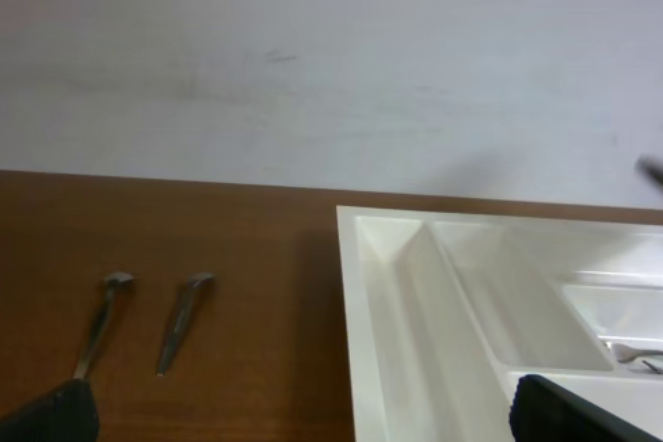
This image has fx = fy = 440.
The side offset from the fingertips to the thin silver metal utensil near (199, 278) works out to 0.103m left.
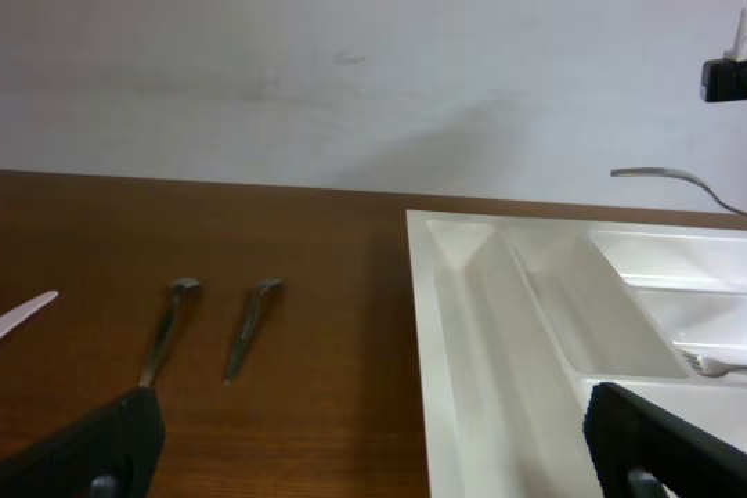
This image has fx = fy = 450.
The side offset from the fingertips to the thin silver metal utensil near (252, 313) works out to 0.108m left.
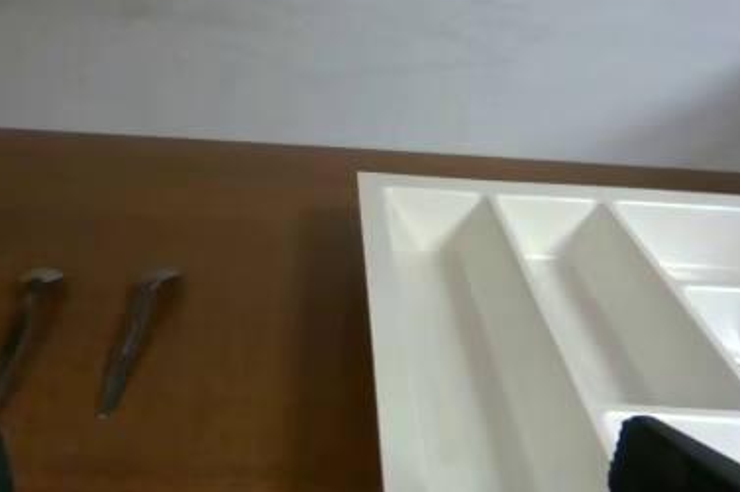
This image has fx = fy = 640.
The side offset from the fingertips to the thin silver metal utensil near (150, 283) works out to 0.109m left.
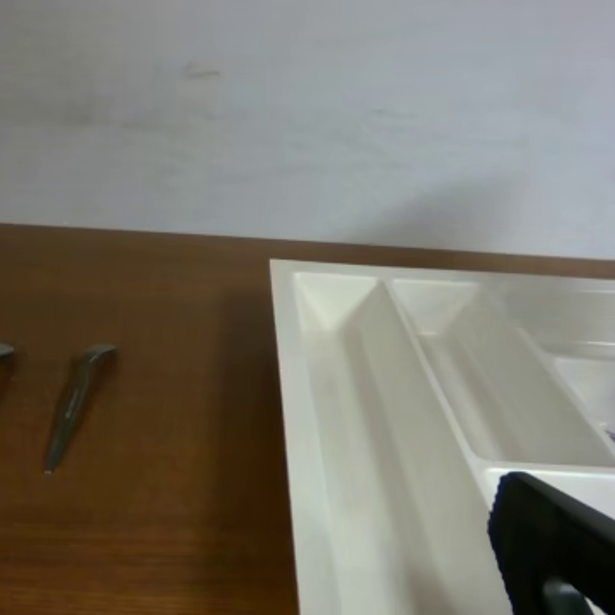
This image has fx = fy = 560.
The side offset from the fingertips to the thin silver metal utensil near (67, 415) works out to 0.108m left.
